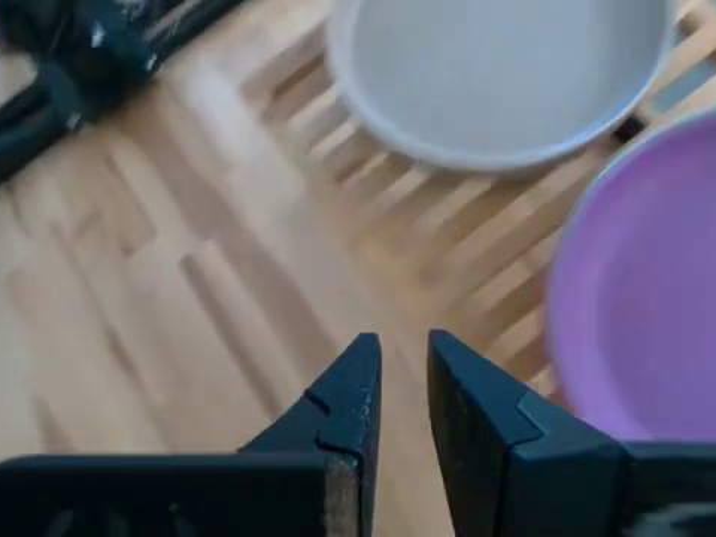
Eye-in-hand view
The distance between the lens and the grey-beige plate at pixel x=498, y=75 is 279 millimetres.
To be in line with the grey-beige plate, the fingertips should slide 72 millimetres to the right.
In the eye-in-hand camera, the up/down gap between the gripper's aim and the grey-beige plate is 63 millimetres up.
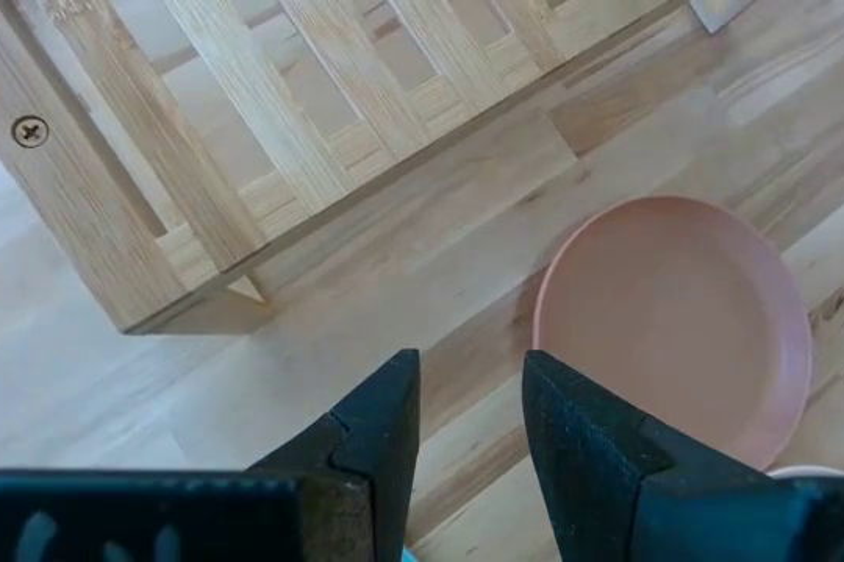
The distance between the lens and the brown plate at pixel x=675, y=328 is 333 millimetres.
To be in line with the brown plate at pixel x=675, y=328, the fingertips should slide 151 millimetres to the right.
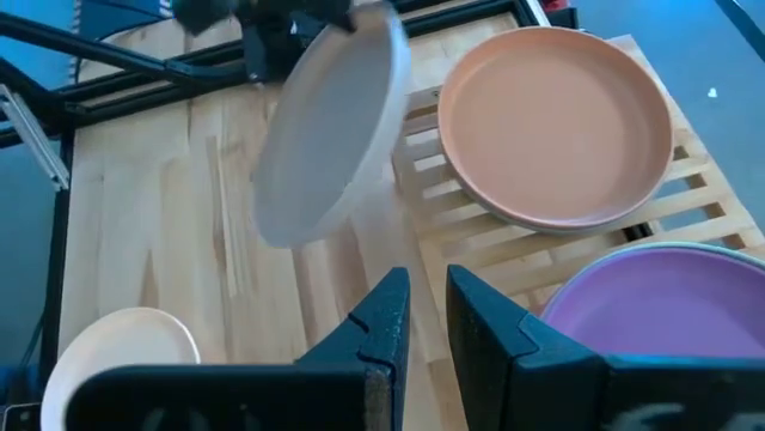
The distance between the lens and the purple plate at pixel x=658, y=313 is 250 millimetres.
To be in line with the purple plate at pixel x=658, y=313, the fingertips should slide 165 millimetres to the right.
